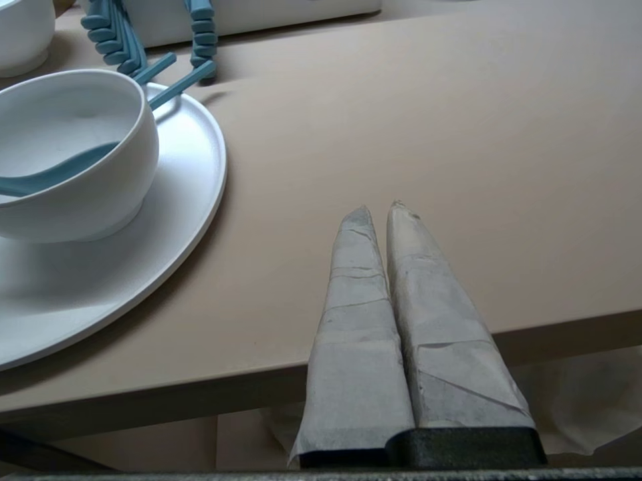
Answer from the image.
Prompt: Where along the depth axis is the spot at pixel x=281, y=236, counting from the camera (millimetres)?
Response: ~241mm.

Prompt: 500mm — is the spot at pixel x=17, y=434 closer than that to the camera? (yes/no)
Response: Yes.

Prompt: Guess how far the spot at pixel x=140, y=371 is from the lens. (in millimetres)
Response: ~200mm.

Prompt: Okay, how far behind the spot at pixel x=572, y=331 does the spot at pixel x=150, y=133 sit (millimetres)?
Response: ~41mm.

Prompt: Would the spot at pixel x=194, y=338 be farther from the viewpoint than the spot at pixel x=634, y=114? (yes/no)
Response: No.

